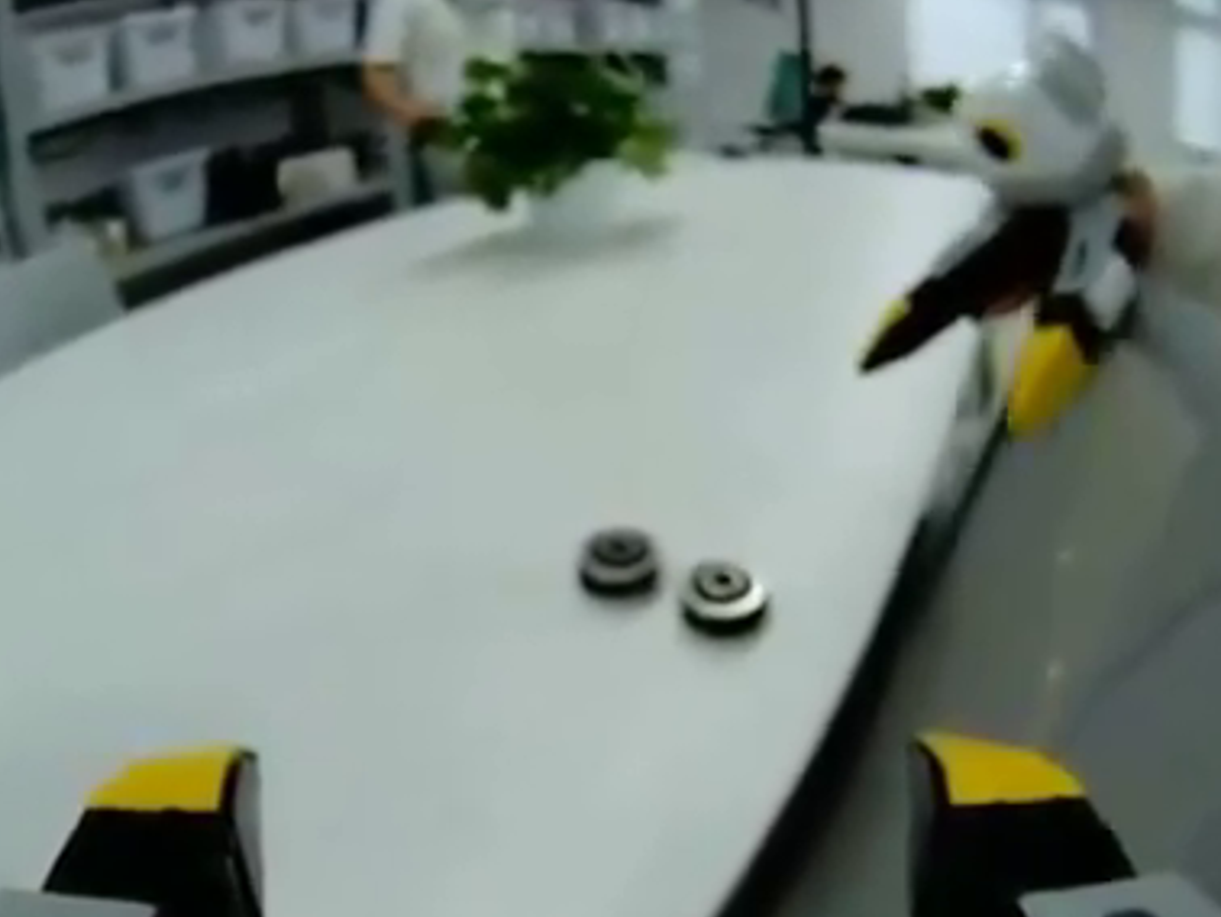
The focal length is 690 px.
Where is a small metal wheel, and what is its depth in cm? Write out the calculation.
Pixel: (725, 602)
Endpoints: (683, 598), (767, 598)
Size in pixels = 767 - 683 = 84 px
Actual size ≈ 4.0 cm
Distance from the camera = focal length · actual size / size in pixels = 690 · 4.0 / 84 = 32.9 cm
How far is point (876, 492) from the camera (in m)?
0.398
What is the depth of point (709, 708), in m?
0.275
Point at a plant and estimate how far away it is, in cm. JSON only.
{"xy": [537, 117], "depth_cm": 88.3}
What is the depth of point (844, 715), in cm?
27.6
